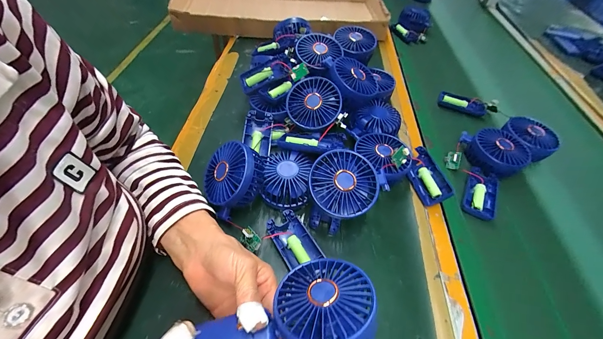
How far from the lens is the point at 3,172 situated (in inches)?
6.11

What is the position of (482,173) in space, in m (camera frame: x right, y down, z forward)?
(0.307, 0.007, 0.434)

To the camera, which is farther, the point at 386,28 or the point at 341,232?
the point at 386,28

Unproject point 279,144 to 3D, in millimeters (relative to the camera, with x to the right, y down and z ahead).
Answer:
(-33, -38, 381)

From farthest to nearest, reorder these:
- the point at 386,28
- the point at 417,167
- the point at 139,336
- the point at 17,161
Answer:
the point at 386,28, the point at 417,167, the point at 139,336, the point at 17,161

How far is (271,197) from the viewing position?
35.3cm

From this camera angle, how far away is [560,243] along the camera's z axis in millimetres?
338

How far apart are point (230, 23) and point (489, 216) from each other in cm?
67.8

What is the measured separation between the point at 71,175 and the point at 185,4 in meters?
0.744

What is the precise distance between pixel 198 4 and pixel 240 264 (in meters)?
0.941

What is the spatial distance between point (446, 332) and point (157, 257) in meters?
0.344

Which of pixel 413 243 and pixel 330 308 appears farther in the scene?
pixel 413 243

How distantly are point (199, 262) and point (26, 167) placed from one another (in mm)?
144

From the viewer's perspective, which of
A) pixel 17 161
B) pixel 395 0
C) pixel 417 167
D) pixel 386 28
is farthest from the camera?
pixel 395 0

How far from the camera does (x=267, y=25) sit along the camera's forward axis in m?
0.615

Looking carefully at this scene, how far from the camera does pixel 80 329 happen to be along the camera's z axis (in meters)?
0.195

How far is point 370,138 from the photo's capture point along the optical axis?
0.412m

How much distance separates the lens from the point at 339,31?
1.749 ft

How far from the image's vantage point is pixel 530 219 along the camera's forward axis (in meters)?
0.363

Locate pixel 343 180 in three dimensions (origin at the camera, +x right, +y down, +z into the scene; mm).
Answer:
(51, 14, 312)

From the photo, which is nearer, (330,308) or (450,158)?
(330,308)

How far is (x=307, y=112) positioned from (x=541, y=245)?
1.241 feet

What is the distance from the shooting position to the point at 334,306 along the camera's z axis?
0.675 ft
